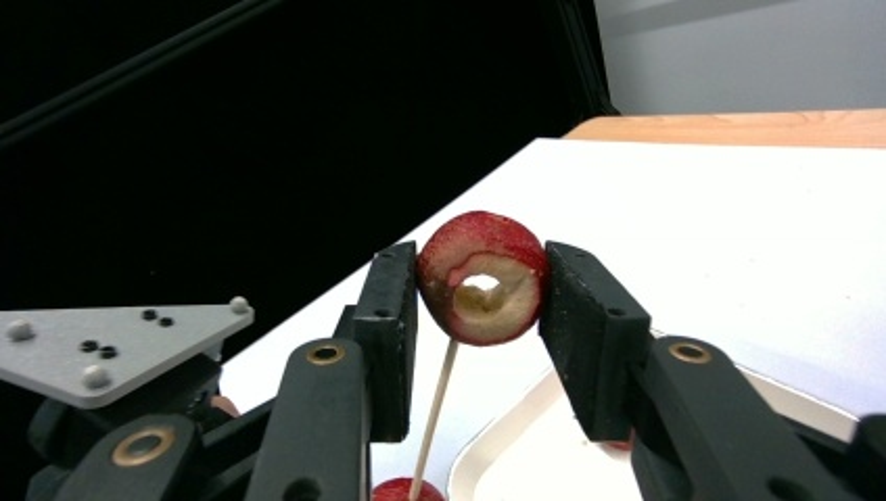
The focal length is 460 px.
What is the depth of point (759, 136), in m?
0.430
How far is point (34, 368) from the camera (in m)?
0.129
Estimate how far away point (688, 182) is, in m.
0.391
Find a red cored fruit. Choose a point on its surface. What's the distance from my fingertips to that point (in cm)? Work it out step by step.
Where the fingertips would meet: pixel (478, 276), depth ~ 11.2 cm
Red cored fruit: pixel (481, 247), depth ~ 8.9 cm
Ahead = object depth - fingertip depth = 8.9 - 11.2 = -2.3 cm
Right of the fingertips ~ -0.1 cm
Down from the fingertips ~ -0.7 cm
Straight-line distance = sqrt(ahead**2 + right**2 + down**2) = sqrt((-2.3)**2 + (-0.1)**2 + (-0.7)**2) = 2.4 cm
